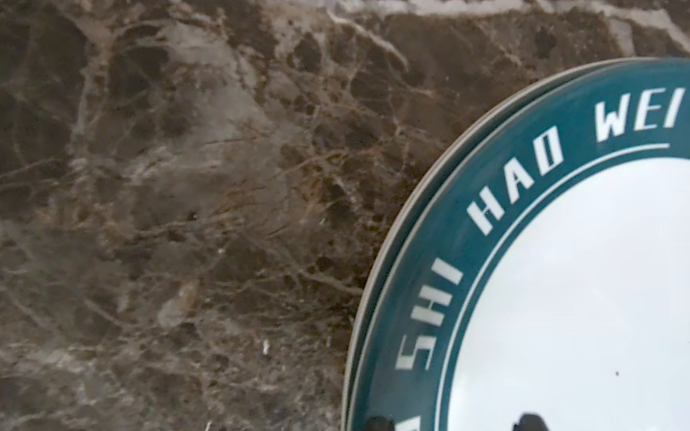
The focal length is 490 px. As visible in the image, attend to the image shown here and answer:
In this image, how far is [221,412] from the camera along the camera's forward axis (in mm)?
145

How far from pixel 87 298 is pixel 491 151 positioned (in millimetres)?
105

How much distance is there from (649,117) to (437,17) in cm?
6.7

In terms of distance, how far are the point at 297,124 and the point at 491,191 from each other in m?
0.058

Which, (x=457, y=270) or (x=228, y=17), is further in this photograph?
(x=228, y=17)

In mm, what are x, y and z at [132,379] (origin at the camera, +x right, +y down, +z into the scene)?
(-50, 37, 143)

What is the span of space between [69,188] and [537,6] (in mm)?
138

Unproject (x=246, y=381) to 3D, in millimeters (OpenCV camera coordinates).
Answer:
(-24, 41, 145)

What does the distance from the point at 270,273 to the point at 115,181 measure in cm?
4.4

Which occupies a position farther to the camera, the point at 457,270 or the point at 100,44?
the point at 100,44

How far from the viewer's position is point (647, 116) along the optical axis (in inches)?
4.54

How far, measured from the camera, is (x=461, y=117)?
0.472 feet

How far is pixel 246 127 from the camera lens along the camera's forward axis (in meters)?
0.140

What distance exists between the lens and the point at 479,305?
11.8 cm

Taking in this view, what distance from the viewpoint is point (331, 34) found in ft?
0.459

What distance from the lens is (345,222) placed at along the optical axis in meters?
0.143

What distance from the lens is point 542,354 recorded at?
0.404 feet

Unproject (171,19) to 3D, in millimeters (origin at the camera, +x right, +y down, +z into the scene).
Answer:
(-43, -49, 137)

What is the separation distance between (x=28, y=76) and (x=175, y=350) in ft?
0.238

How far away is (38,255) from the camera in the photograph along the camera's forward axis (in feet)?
0.457

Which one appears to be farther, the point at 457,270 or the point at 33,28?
the point at 33,28
